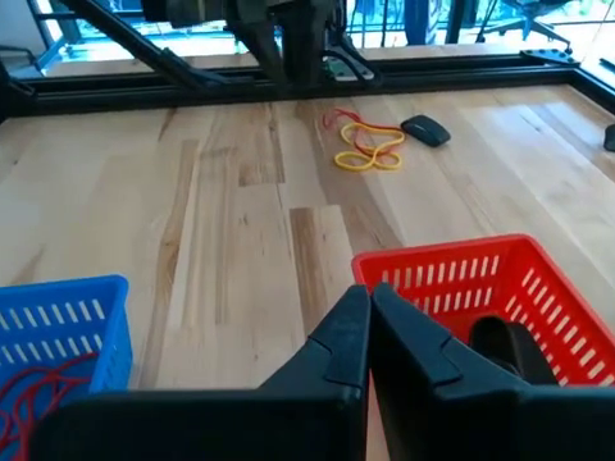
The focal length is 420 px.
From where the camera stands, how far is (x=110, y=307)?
0.767 feet

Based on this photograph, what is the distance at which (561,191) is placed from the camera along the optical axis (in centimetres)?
36.9

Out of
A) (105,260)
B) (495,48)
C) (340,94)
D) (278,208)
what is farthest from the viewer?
(495,48)

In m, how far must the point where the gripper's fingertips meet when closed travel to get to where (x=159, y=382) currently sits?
0.18

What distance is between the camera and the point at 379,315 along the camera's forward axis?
85mm

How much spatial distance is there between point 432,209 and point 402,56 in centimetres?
35.0

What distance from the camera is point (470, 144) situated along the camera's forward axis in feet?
1.43

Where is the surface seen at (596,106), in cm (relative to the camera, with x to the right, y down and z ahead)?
(36.5, -15.7, 50.0)

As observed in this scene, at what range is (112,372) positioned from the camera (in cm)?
20.6

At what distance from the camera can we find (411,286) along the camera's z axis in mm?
248

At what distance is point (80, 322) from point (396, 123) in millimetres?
374

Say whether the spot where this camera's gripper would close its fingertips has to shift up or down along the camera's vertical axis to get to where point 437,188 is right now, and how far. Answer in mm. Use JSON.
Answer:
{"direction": "up", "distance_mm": 57}

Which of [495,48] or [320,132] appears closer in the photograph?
[320,132]

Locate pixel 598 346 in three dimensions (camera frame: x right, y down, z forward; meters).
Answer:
(0.142, 0.057, 0.193)

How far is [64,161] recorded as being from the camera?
43.0 centimetres

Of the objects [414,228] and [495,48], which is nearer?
[414,228]

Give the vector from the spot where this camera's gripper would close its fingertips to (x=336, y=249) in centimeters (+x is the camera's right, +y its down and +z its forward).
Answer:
(0.5, -0.4, 21.4)

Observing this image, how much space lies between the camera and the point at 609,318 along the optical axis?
26.3 cm

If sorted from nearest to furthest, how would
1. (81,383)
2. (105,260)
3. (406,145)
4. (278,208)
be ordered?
1. (81,383)
2. (105,260)
3. (278,208)
4. (406,145)

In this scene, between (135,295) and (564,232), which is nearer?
(135,295)

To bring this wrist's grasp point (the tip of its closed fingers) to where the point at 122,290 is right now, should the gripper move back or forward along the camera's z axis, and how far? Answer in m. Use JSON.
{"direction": "forward", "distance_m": 0.114}

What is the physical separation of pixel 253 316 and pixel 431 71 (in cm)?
44.4

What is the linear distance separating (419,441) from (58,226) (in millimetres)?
367

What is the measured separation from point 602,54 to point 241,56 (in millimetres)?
3359

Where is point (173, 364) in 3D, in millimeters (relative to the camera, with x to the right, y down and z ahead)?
(-79, 80, 253)

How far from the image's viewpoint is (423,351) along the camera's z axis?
6.7 cm

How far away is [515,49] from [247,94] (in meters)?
0.41
